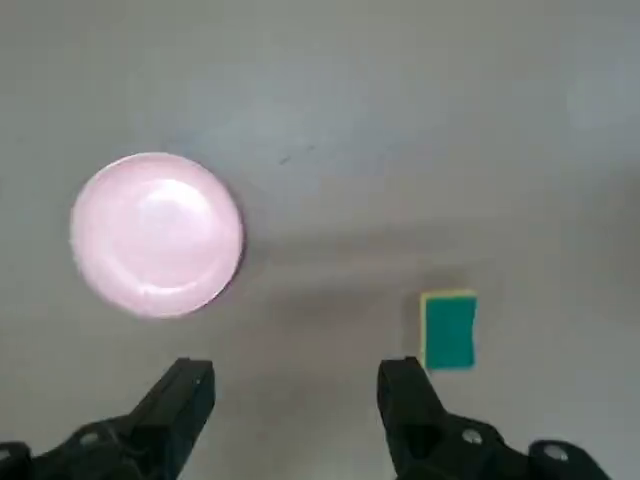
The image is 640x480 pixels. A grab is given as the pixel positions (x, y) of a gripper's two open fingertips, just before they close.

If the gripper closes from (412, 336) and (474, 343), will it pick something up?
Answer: Yes

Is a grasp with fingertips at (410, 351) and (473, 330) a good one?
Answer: Yes

